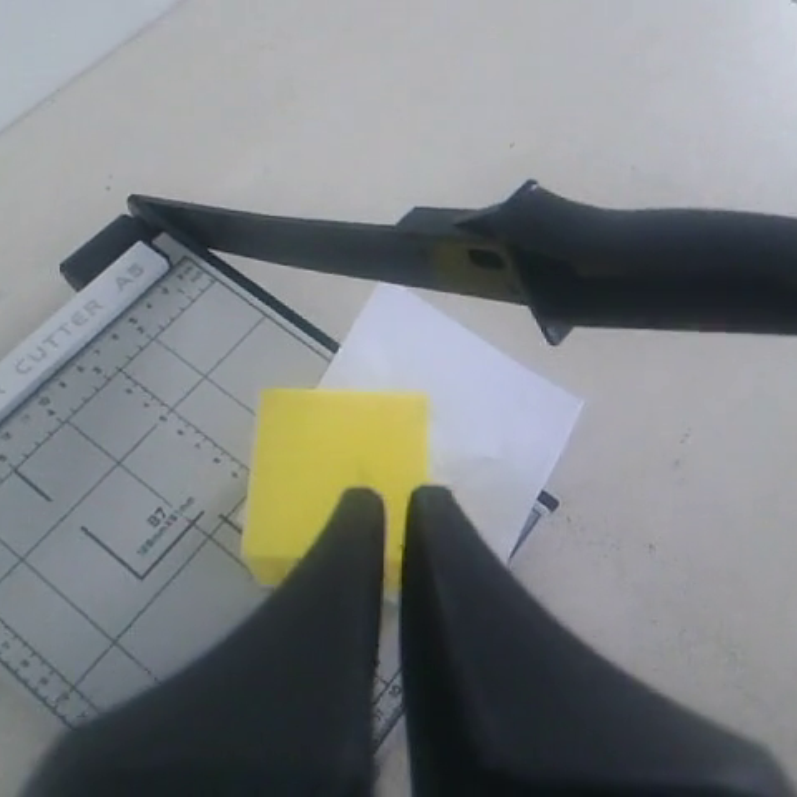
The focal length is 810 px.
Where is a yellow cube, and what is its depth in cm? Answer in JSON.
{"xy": [324, 440], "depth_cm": 28.3}
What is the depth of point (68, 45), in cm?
46.5
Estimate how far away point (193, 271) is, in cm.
38.3
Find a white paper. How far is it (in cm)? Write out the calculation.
Pixel: (500, 422)
Edge pixels: (340, 352), (545, 481)
Size in pixels = √((545 - 340)² + (481 - 352)²) = 242 px
Physical size ≈ 10.5 cm
Distance = focal length × physical size / size in pixels = 810 × 10.5 / 242 = 35.1 cm
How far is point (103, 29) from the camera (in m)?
0.48
